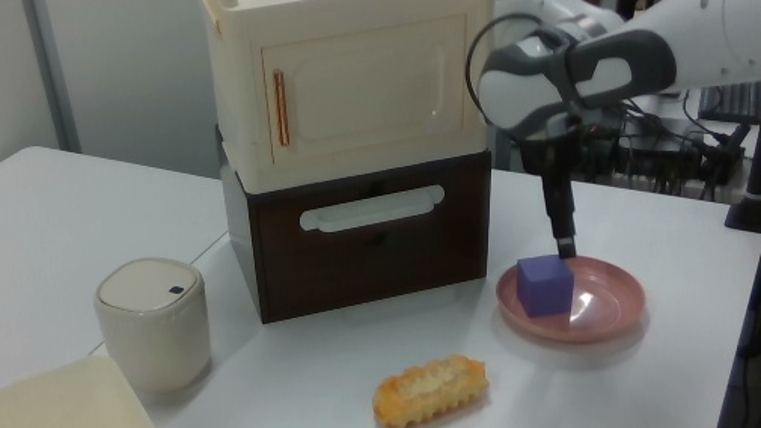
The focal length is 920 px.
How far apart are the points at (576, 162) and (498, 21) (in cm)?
20.5
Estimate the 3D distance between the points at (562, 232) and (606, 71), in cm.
32.2
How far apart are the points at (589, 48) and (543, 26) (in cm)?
18.8
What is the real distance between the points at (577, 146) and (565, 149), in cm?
2.1
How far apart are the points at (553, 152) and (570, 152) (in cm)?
2.2
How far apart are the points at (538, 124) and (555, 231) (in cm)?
21.2
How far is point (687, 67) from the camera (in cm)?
80.5
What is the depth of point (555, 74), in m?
0.91
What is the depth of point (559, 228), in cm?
114.9
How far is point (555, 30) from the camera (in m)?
0.98
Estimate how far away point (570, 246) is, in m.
1.17
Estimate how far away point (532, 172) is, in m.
1.15
